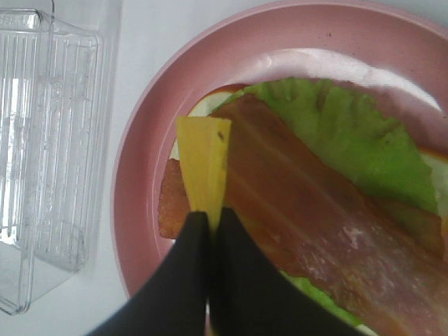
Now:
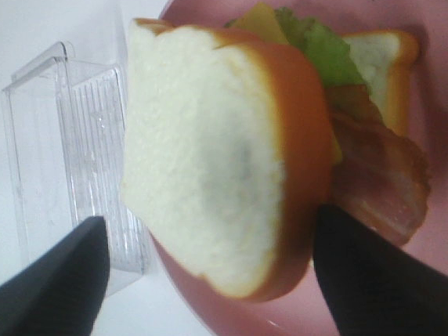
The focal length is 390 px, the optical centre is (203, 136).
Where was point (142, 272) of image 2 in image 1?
[76, 272]
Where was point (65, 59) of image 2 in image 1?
[51, 17]
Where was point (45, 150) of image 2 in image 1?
out of view
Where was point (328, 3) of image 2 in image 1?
[399, 97]
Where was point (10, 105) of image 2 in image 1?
out of view
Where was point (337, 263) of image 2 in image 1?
on the gripper
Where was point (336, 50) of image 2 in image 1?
[413, 164]
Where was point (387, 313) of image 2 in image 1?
on the gripper
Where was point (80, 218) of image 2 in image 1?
out of view
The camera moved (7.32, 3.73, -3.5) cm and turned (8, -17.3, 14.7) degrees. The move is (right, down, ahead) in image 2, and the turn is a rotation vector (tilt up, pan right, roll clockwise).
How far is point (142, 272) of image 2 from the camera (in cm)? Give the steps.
Match in image 1: (76, 272)
Lens distortion: small
With the camera's turn undone = (76, 272) rotated by (-8, 17.3, -14.7) degrees = (239, 344)
Parallax in x = 239 - 142 = 97 px
Pixels from centre = 239 - 203 = 36 px
Depth = (focal length * move right - pixels from centre * move ahead) / parallax = (390 * 7.32 - 36 * (-3.5)) / 97 = (2854.8 - (-126)) / 97 = 2980.8 / 97 = 30.7 cm
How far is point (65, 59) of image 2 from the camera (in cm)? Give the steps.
Match in image 1: (51, 17)
Lens distortion: small
With the camera's turn undone = (51, 17) rotated by (-8, 17.3, -14.7) degrees = (161, 104)
Parallax in x = 161 - 65 = 96 px
Pixels from centre = 161 - 203 = -42 px
Depth = (focal length * move right - pixels from centre * move ahead) / parallax = (390 * 7.32 - (-42) * (-3.5)) / 96 = (2854.8 - 147) / 96 = 2707.8 / 96 = 28.2 cm
